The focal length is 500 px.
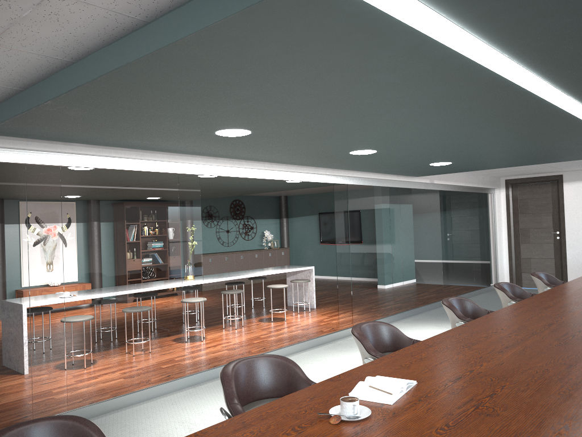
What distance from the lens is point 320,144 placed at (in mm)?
4109

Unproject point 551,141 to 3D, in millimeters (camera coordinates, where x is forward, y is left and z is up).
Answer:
(4465, -2304, 677)

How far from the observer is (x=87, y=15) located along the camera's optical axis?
190cm

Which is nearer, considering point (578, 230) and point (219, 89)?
point (219, 89)

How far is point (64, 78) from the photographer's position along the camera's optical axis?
2367 millimetres

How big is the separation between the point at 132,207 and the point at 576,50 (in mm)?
3256

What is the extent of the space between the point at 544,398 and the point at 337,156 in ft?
10.8

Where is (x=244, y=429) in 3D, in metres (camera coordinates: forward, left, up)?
(1.66, 0.15, -0.70)

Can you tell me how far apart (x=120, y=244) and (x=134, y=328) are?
0.68 metres

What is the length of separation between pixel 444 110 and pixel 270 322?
4935mm

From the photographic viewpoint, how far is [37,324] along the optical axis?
3522 mm

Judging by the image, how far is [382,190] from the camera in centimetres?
693

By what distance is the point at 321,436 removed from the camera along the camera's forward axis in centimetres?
159

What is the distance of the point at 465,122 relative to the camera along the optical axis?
134 inches

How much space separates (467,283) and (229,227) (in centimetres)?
598

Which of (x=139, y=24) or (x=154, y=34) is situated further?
(x=139, y=24)

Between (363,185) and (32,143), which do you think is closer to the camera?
(32,143)

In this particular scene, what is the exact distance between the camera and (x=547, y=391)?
191 centimetres

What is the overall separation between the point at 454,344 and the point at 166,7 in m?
2.15

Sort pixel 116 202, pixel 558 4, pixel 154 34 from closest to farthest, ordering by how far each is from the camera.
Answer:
1. pixel 558 4
2. pixel 154 34
3. pixel 116 202

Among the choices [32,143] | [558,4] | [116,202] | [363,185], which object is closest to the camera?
[558,4]

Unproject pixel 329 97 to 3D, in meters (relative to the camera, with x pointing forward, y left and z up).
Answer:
(2.61, -0.20, 0.63)

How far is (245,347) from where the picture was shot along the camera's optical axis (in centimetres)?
583
